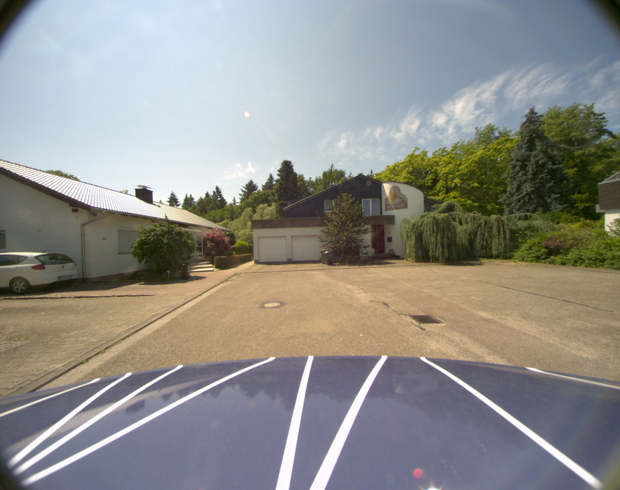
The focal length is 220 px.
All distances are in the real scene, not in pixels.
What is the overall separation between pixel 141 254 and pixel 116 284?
82.5 inches

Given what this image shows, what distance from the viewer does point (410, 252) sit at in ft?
49.5

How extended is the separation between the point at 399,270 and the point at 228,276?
9.86 meters

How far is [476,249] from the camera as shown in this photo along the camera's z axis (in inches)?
631

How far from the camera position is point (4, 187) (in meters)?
10.3

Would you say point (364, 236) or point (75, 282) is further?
point (364, 236)

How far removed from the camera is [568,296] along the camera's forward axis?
5950 mm

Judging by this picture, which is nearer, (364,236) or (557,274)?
(557,274)

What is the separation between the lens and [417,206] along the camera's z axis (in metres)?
17.7

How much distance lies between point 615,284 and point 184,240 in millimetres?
17100

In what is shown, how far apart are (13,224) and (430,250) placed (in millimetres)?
21751

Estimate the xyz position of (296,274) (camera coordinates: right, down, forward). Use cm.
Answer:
(-84, 156, 1266)

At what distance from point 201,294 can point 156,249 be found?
447 cm

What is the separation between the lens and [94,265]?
10.7 metres

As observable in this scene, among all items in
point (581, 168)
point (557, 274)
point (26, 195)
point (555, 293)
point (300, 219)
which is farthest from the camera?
point (581, 168)

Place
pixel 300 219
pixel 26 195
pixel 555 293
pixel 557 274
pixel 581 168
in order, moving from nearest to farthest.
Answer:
pixel 555 293 → pixel 557 274 → pixel 26 195 → pixel 300 219 → pixel 581 168

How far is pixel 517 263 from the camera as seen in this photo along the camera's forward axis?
473 inches

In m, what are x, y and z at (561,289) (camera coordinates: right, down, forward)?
(7.74, 1.31, 6.74)

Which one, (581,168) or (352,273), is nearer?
(352,273)

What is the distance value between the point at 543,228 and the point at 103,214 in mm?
24471

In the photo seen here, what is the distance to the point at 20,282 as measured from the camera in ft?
26.6

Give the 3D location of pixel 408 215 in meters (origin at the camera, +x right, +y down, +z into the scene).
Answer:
(7.92, -2.58, 17.68)

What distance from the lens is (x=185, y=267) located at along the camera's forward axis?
1093 centimetres
